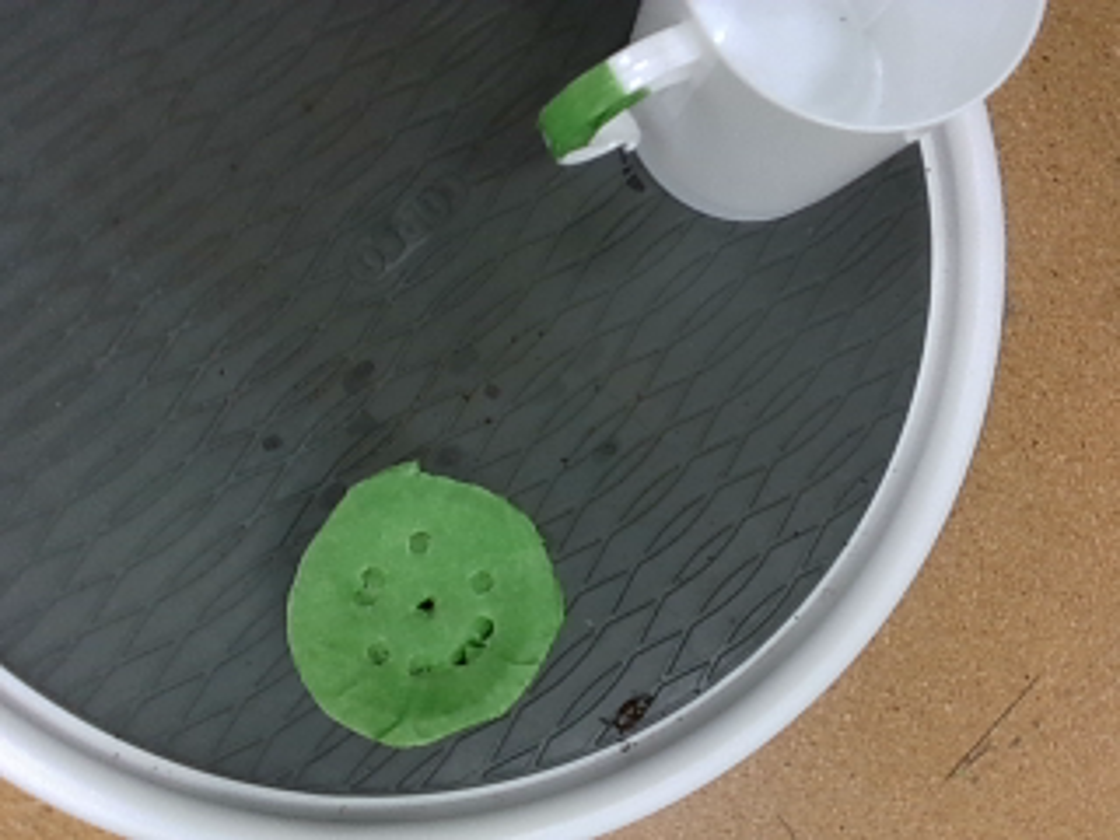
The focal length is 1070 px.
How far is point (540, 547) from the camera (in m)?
0.219
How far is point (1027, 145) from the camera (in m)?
0.491
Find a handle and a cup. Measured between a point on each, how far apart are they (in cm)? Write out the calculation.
Handle: pixel (586, 124), depth ~ 20.2 cm
Cup: pixel (757, 106), depth ~ 19.9 cm
Difference across the image ~ 3.2 cm
Depth difference = 20.2 - 19.9 = 0.3 cm
Straight-line distance = sqrt(difference across the image**2 + depth difference**2) = sqrt(3.2**2 + 0.3**2) = 3.2 cm
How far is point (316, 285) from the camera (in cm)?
25.6
